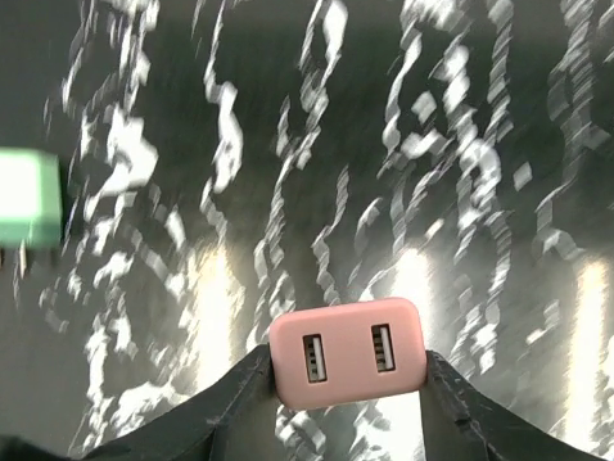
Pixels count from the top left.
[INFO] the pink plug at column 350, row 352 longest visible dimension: 39 millimetres.
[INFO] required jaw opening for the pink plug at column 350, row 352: 25 millimetres.
